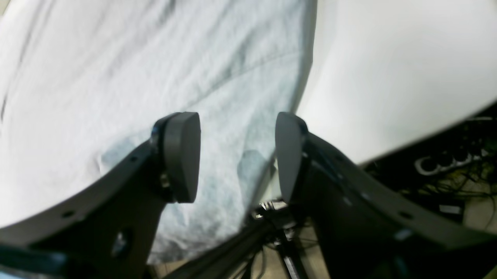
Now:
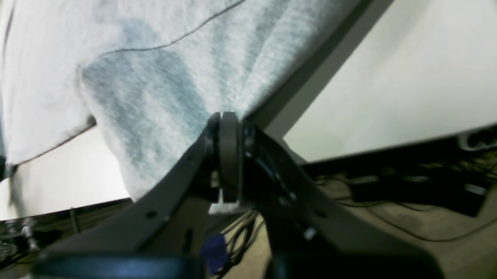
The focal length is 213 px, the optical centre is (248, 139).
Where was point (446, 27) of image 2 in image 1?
[331, 115]
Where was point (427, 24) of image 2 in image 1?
[321, 113]
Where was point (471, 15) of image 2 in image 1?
[341, 108]
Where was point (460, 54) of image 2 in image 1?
[341, 129]
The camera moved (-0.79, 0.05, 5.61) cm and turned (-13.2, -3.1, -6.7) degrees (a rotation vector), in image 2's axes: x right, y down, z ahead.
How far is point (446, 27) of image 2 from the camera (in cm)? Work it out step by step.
Match in image 1: (331, 115)
Lens distortion: small
With the camera's turn undone = (331, 115) rotated by (13.2, 3.1, 6.7) degrees = (355, 74)
Disparity in x = 355 - 446 = -91 px
Pixels from centre = 355 - 248 = 107 px
Depth = (focal length · move right - pixels from centre · move ahead) / disparity = (213 · (-0.79) - 107 · 5.61) / (-91) = (-168.27 - 600.27) / (-91) = -768.54 / (-91) = 8.4 cm
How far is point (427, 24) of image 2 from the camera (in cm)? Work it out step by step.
Match in image 1: (321, 113)
Lens distortion: small
With the camera's turn undone = (321, 113) rotated by (13.2, 3.1, 6.7) degrees = (344, 70)
Disparity in x = 344 - 427 = -83 px
Pixels from centre = 344 - 248 = 96 px
Depth = (focal length · move right - pixels from centre · move ahead) / disparity = (213 · (-0.79) - 96 · 5.61) / (-83) = (-168.27 - 538.56) / (-83) = -706.83 / (-83) = 8.5 cm
